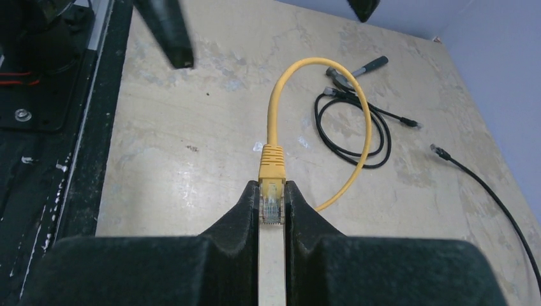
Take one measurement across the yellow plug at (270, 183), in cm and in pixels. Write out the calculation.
Real size ~ 1.2 cm
Edges: (259, 183), (283, 184)
Size in pixels = sqrt((283 - 259)**2 + (184 - 183)**2) = 24 px
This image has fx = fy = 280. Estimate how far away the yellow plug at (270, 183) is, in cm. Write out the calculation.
Distance = focal length * real size / size in pixels = 280 * 1.2 / 24 = 14.0 cm
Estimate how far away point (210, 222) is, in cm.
31.4
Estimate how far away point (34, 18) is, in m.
0.25
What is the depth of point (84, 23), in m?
0.37
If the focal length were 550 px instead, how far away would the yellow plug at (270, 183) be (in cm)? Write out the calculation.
Distance = focal length * real size / size in pixels = 550 * 1.2 / 24 = 27.5 cm
